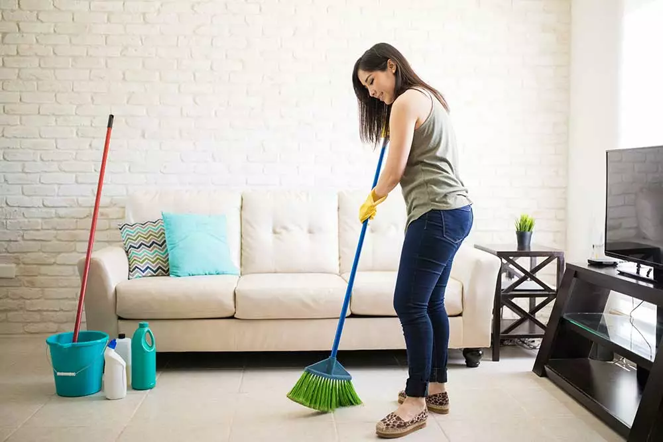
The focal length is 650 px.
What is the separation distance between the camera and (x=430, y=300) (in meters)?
2.56

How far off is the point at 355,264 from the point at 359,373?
29.9 inches

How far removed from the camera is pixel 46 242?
12.9 ft

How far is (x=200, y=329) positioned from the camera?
10.3 ft

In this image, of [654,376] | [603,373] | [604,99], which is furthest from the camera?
[604,99]

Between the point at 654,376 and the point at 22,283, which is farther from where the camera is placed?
the point at 22,283

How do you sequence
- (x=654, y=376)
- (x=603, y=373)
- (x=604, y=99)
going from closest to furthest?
(x=654, y=376)
(x=603, y=373)
(x=604, y=99)

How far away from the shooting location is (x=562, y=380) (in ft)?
9.50

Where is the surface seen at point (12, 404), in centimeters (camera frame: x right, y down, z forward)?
(-132, 76, 269)

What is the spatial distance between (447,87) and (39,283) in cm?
278

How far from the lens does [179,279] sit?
3.23 metres

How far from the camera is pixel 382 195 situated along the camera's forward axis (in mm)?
2449

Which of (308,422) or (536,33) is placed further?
(536,33)

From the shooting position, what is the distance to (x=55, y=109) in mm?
3889

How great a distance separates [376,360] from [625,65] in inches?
81.1

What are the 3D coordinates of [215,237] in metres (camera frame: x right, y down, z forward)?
(-0.63, 0.09, 3.53)

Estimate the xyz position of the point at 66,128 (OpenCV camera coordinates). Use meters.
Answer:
(-1.59, -0.56, 3.90)

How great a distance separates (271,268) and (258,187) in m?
0.60

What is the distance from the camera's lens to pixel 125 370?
111 inches

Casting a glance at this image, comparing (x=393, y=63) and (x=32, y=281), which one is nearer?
(x=393, y=63)

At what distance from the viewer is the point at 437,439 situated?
2.35m

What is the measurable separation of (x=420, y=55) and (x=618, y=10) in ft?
3.70

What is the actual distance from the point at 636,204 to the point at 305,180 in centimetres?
195
